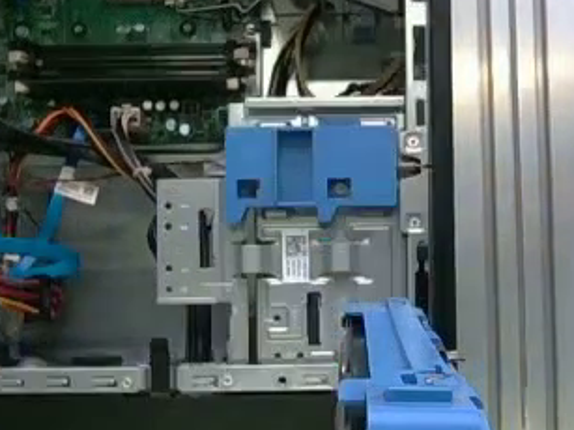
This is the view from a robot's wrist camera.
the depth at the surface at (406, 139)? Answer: 35.4 cm.
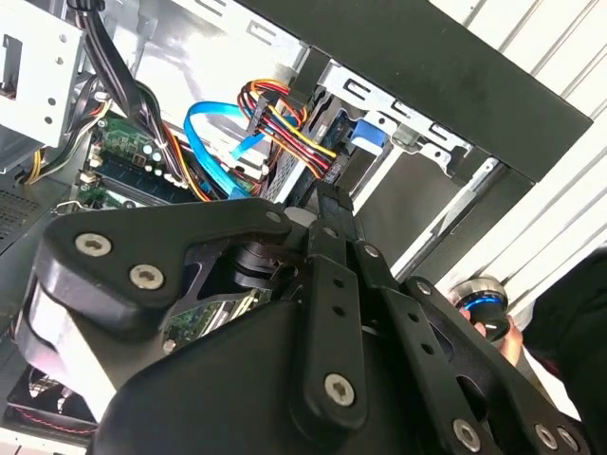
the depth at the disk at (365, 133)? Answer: 18.9 cm.
